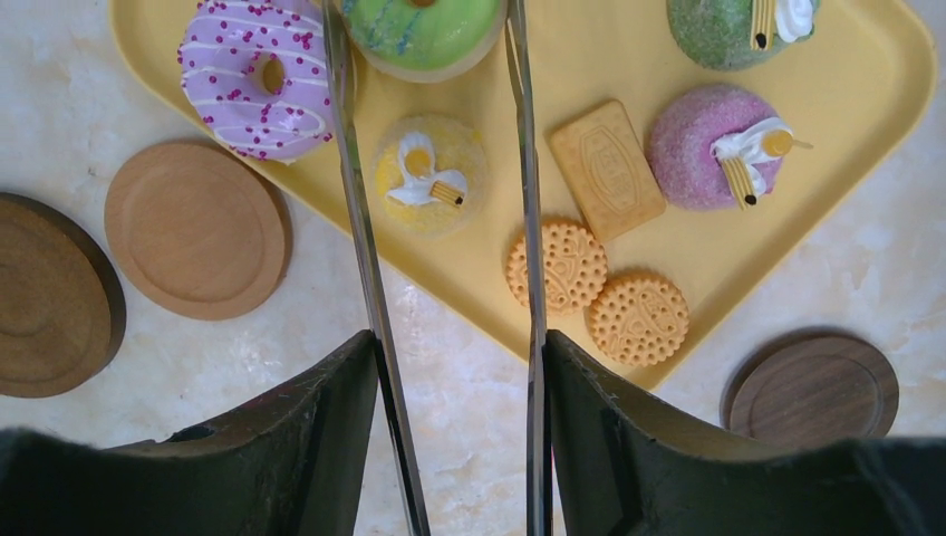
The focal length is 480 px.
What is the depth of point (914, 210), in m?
0.232
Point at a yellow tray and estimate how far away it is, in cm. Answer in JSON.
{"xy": [849, 84], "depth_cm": 21.3}
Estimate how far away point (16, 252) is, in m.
0.237
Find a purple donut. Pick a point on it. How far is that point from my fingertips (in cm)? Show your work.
Where the fingertips would meet: pixel (460, 338), depth ≈ 14.9 cm
Purple donut: pixel (717, 111), depth ≈ 19.3 cm
Ahead = object depth − fingertip depth = 19.3 − 14.9 = 4.4 cm
Right of the fingertips ≈ 10.3 cm
Down from the fingertips ≈ -8.5 cm
Distance = √(ahead² + right² + down²) = √(4.4² + 10.3² + (-8.5)²) = 14.1 cm
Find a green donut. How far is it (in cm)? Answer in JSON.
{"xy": [711, 22], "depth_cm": 18.8}
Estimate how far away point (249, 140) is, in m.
0.195
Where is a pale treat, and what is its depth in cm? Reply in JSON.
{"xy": [572, 251], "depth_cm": 22.7}
